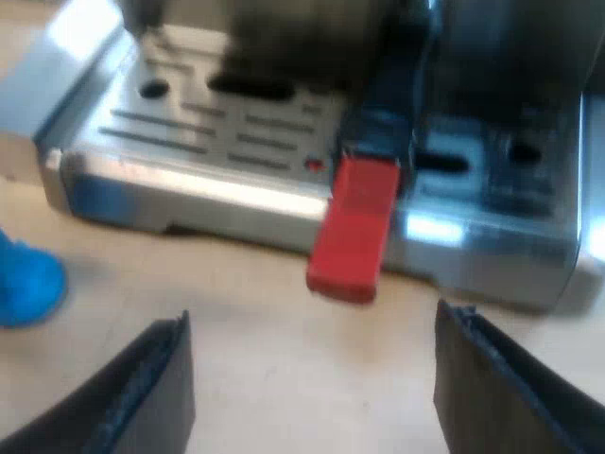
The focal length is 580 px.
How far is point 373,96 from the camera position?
0.212 m

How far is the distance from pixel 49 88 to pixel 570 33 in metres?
0.317

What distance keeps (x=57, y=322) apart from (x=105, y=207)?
7.1 cm

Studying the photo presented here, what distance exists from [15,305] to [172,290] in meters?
0.084

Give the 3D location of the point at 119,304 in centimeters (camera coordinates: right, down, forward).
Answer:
(-11.2, 3.9, 34.1)

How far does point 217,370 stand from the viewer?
31.5 centimetres

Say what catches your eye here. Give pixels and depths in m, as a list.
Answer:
- blue tamper (24, 284): 0.320 m

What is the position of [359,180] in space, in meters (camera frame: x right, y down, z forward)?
(0.016, -0.019, 0.191)

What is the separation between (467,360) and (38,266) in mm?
291

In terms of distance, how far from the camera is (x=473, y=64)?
1.145ft

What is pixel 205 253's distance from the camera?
35.8 centimetres

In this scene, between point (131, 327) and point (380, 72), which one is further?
point (131, 327)

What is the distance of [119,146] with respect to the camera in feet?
1.102

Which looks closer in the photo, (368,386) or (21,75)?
(368,386)

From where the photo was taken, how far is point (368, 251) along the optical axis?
175 millimetres

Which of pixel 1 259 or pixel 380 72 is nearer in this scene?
pixel 380 72

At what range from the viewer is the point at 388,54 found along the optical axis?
228mm

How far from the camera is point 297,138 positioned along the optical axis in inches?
13.24
